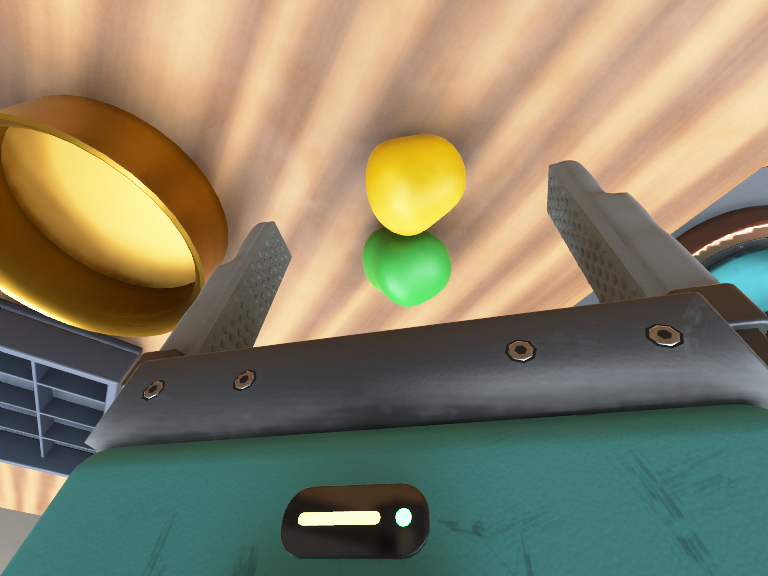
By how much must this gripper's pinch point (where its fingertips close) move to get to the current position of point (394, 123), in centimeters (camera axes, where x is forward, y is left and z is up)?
(3.4, 0.4, 5.4)

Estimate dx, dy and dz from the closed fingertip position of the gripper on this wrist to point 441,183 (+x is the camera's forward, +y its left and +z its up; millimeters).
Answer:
(14, -17, 17)

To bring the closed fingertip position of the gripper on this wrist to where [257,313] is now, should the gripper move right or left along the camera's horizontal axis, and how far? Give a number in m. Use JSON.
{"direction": "left", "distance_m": 0.055}

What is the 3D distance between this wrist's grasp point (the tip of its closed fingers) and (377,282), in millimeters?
59

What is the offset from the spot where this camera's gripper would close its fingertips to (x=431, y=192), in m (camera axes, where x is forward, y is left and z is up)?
(0.014, -0.013, 0.013)

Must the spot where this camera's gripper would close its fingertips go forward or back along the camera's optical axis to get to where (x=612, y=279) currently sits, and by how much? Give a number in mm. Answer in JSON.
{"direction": "back", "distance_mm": 59}

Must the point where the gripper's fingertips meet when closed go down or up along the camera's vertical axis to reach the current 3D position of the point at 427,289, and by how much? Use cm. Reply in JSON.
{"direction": "down", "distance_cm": 3.1}

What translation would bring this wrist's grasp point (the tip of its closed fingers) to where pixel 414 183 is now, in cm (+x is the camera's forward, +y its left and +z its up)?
(1.0, -0.5, 1.6)

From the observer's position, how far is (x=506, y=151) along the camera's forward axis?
0.189 metres

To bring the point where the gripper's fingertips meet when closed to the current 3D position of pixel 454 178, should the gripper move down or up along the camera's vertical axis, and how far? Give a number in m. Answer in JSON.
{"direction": "up", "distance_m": 0.020}

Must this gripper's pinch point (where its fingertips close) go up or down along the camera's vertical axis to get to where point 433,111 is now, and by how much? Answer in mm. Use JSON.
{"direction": "up", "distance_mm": 58}

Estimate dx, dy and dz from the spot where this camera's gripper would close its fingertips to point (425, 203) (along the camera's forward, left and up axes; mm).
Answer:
(15, -10, 9)

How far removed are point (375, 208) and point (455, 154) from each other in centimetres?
4.5

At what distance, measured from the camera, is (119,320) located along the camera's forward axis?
235 millimetres

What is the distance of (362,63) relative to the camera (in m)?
0.167

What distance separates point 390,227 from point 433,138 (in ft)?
0.150

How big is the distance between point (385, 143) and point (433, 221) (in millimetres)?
43

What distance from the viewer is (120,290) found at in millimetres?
253

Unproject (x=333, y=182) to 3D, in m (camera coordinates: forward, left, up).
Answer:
(0.206, 0.029, 0.061)

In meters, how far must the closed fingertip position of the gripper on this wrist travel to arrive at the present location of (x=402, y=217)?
0.018
